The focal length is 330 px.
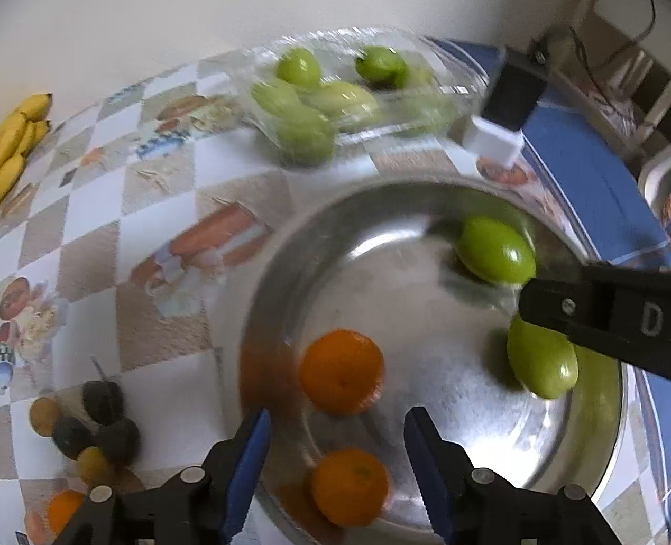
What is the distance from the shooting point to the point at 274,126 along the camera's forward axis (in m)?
0.206

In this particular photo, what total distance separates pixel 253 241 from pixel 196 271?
41 mm

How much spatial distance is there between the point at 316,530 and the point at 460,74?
1.165ft

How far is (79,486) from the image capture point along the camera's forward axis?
125 mm

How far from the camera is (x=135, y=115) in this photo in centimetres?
28.0

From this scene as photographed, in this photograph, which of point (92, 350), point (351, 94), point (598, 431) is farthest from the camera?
point (351, 94)

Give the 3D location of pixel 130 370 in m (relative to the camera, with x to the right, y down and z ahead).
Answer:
(-0.126, 0.055, 0.164)

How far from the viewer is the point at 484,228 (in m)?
0.177

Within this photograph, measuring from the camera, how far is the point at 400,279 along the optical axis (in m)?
0.194

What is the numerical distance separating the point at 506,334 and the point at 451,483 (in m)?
0.140

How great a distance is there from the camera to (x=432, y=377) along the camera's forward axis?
0.168m

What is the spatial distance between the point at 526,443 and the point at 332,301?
147 mm

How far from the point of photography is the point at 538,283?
0.375 feet

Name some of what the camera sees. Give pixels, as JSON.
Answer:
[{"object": "clear plastic tray", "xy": [355, 97]}, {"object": "orange", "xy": [64, 510]}]

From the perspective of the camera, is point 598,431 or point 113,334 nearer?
point 598,431

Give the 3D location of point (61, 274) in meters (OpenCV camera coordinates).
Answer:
(-0.219, -0.010, 0.193)

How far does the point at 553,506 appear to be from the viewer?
5.2 cm

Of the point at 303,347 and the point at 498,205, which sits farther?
the point at 498,205
